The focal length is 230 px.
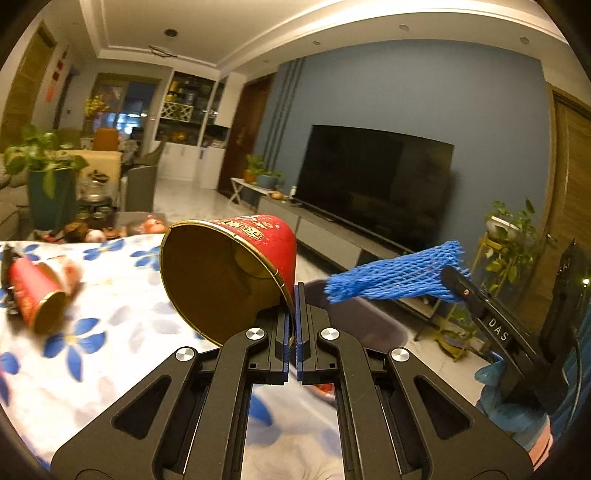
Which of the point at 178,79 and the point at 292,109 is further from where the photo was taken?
the point at 178,79

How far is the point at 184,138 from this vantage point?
157.77 inches

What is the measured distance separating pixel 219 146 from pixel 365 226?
355.5 cm

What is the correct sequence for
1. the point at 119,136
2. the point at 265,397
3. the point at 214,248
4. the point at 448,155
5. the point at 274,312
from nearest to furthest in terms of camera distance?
the point at 274,312 < the point at 214,248 < the point at 265,397 < the point at 448,155 < the point at 119,136

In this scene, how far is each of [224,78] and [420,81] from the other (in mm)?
3855

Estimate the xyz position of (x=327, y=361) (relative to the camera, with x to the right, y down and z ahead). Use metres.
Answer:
(0.012, 0.044, 0.070)

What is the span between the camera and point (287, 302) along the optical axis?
0.306 ft

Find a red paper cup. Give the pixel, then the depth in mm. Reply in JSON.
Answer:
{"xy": [255, 244], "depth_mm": 93}

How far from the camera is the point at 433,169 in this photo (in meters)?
1.29

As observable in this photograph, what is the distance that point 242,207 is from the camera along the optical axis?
3.21 meters

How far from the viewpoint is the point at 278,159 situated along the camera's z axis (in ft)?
9.24

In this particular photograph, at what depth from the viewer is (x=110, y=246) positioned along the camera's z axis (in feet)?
1.11

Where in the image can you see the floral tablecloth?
(110, 332)

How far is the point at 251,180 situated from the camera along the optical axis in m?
2.74

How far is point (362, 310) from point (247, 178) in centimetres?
263.0

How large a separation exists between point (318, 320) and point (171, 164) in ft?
16.07

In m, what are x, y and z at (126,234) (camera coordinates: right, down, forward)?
(-0.573, -0.005, 0.614)

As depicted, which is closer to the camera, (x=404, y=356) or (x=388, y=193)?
(x=404, y=356)

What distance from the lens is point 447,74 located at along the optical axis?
46.24 inches
